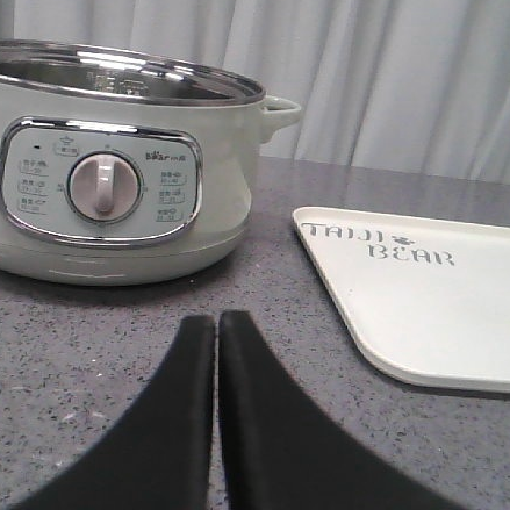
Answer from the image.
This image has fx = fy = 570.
| lateral correction for the tray | right |
| the tray ahead of fingertips along the gripper's axis | 10.6 inches |
